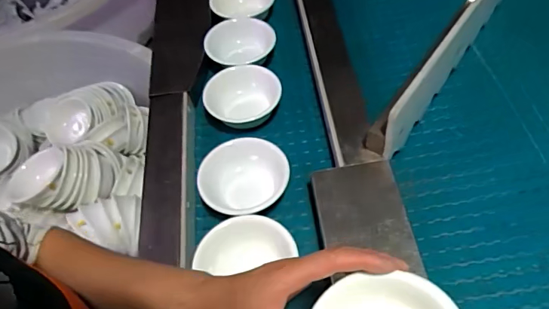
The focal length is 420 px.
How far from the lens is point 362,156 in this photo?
1.726 ft

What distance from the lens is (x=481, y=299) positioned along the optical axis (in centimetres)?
44.8

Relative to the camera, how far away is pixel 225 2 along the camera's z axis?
2.579ft

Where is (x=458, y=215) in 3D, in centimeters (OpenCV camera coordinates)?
(22.7, 7.6, 50.9)

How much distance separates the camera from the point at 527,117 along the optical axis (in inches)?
22.44

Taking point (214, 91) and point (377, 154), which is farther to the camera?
point (214, 91)

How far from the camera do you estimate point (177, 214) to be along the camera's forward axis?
520mm

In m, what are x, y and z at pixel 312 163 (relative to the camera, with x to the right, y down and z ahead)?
(0.052, 0.012, 0.577)

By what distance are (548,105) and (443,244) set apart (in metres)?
0.27

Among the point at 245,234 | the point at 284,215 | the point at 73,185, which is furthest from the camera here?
the point at 73,185

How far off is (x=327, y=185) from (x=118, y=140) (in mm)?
573

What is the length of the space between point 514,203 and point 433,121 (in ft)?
0.51

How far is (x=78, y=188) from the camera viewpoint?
2.511 feet

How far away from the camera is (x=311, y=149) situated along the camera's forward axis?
0.59 meters

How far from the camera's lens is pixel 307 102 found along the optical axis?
64.4cm

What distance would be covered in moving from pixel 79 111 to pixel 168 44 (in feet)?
1.17

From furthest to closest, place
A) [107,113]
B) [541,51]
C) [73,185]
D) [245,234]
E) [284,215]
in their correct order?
[107,113] → [73,185] → [541,51] → [284,215] → [245,234]

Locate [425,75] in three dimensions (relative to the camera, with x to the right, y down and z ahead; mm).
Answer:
(176, -92, 489)

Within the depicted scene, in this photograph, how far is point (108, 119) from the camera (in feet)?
3.14

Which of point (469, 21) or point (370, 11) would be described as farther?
point (370, 11)

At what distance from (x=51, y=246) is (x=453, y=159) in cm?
47.5

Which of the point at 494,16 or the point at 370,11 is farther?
the point at 370,11

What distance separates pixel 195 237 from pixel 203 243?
0.06 meters
